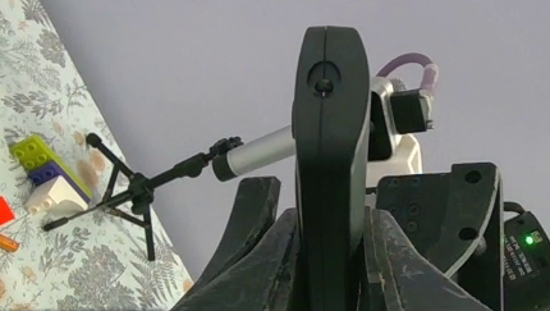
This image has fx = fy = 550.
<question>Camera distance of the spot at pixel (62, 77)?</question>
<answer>It's 80.0 centimetres away.</answer>
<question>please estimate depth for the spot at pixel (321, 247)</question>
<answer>Around 10.2 centimetres.</answer>
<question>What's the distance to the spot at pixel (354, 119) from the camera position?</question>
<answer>Looks like 9.2 centimetres.</answer>
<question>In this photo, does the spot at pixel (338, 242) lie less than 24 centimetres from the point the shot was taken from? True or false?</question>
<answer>true</answer>
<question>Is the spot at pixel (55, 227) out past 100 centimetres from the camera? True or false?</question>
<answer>false</answer>
